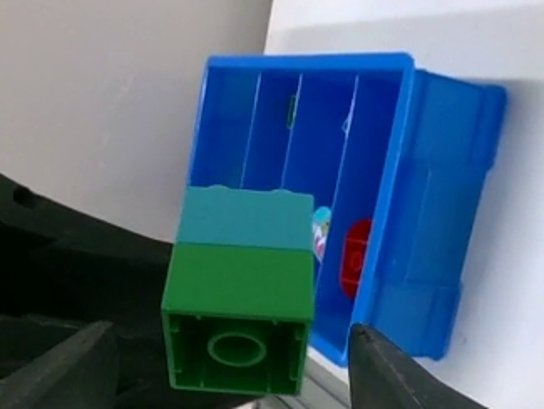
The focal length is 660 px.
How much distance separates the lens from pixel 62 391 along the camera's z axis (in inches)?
4.13

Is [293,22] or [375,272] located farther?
[293,22]

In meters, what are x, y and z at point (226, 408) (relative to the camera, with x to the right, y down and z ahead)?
(-0.013, 0.057, 0.180)

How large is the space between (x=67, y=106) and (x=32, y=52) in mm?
67

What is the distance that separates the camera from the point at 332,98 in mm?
562

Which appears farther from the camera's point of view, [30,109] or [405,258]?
[30,109]

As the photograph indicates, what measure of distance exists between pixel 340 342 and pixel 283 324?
29.9 centimetres

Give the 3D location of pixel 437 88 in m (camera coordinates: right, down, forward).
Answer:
(0.099, -0.069, 0.401)

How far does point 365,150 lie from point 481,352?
16.5 cm

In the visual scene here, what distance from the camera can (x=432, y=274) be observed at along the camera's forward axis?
431mm

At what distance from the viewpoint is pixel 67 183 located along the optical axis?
0.754m

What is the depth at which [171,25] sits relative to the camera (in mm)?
777

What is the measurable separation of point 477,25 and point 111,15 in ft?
1.441

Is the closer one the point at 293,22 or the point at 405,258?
the point at 405,258

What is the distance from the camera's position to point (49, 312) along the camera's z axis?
202 mm

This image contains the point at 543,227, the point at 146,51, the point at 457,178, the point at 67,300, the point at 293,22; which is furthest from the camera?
the point at 146,51

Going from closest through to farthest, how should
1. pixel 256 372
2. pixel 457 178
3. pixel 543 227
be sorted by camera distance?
pixel 256 372
pixel 543 227
pixel 457 178

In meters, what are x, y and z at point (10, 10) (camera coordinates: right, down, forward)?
(-0.279, -0.205, 0.707)

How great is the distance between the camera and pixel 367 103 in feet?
1.580

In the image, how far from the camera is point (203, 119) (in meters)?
0.689

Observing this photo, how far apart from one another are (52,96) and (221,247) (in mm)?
647

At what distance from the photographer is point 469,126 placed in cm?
42.0

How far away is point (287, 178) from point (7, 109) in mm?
351
